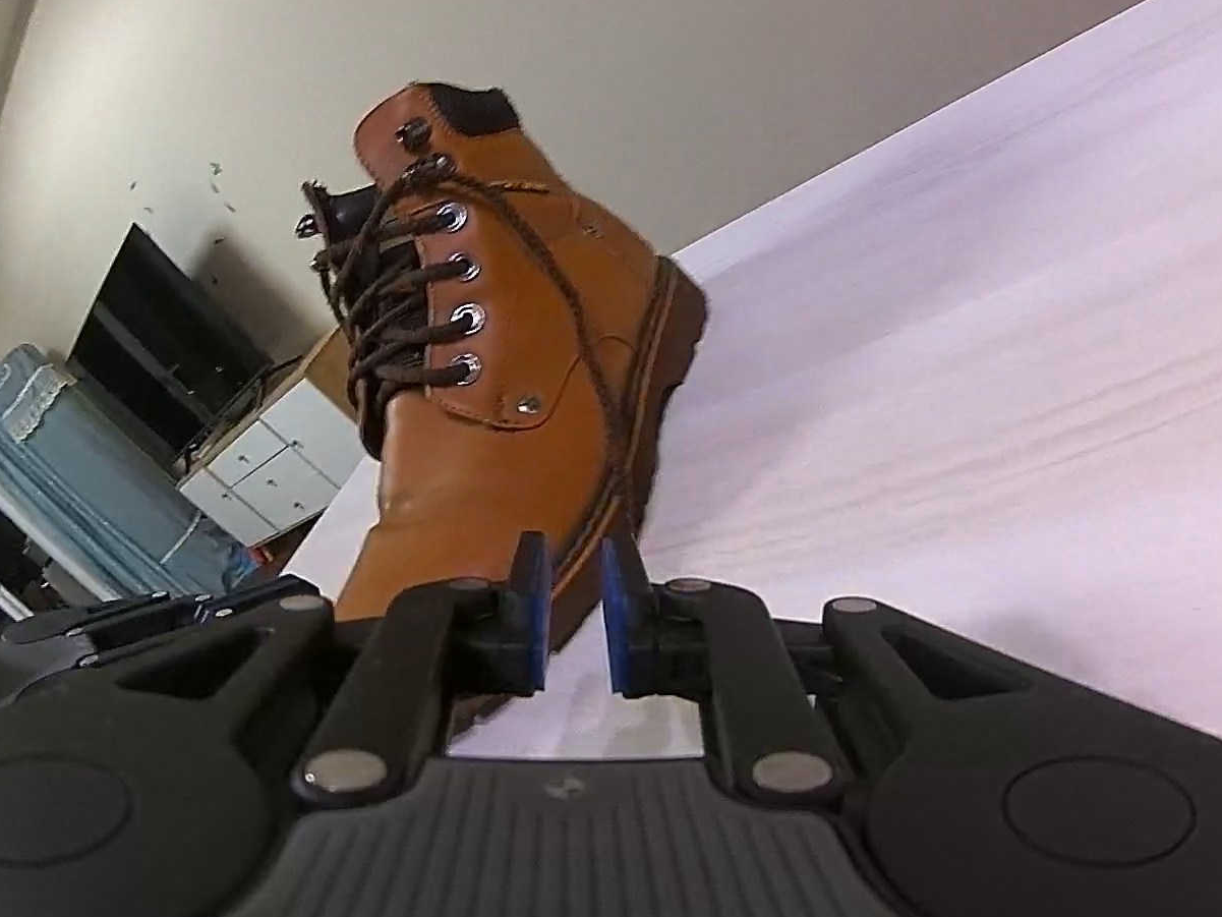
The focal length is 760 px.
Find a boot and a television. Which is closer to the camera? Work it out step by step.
Boot: at (506, 339), depth ≈ 26.9 cm
Television: at (160, 319), depth ≈ 242.8 cm
Comparison: 26.9 < 242.8
Answer: boot
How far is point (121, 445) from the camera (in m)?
2.88
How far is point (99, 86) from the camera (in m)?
2.05
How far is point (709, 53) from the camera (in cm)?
154.2
